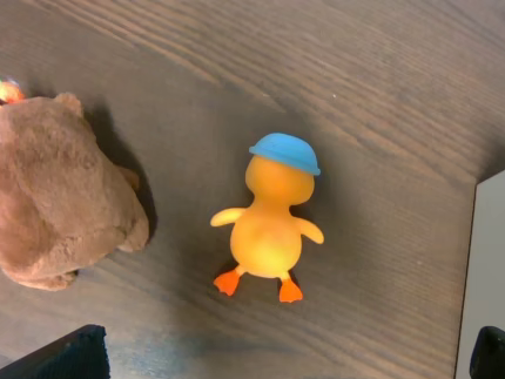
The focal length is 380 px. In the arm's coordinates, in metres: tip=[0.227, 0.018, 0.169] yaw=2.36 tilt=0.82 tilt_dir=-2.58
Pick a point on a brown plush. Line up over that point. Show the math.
Brown plush: pixel (46, 193)
Going straight down, the gripper lands at: (218, 346)
Offset right in the picture ≈ -0.099 m
Offset up in the picture ≈ 0.071 m
Picture right, in the arm's axes = (cos(yaw), sin(yaw)) = (cos(2.36), sin(2.36)) = (-0.710, 0.704)
Picture up, in the arm's axes = (-sin(yaw), cos(yaw)) = (-0.704, -0.710)
Move = offset right × picture right + offset up × picture up = -0.099 × (-0.710, 0.704) + 0.071 × (-0.704, -0.710) = (0.020, -0.120) m
Goal = tip + move = (0.227, 0.018) + (0.020, -0.120) = (0.247, -0.102) m
Distance to move = √(0.020² + (-0.120)²) = 0.122 m
Already lined up (within 0.02 m)? 0.122 ≥ 0.02, so no
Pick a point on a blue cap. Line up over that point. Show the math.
Blue cap: pixel (285, 150)
Going straight down, the gripper lands at: (218, 346)
Offset right in the picture ≈ 0.033 m
Offset up in the picture ≈ 0.127 m
Picture right, in the arm's axes = (cos(yaw), sin(yaw)) = (cos(2.36), sin(2.36)) = (-0.710, 0.704)
Picture up, in the arm's axes = (-sin(yaw), cos(yaw)) = (-0.704, -0.710)
Move = offset right × picture right + offset up × picture up = 0.033 × (-0.710, 0.704) + 0.127 × (-0.704, -0.710) = (-0.113, -0.067) m
Goal = tip + move = (0.227, 0.018) + (-0.113, -0.067) = (0.114, -0.049) m
Distance to move = √((-0.113)² + (-0.067)²) = 0.131 m
Already lined up (within 0.02 m)? 0.131 ≥ 0.02, so no
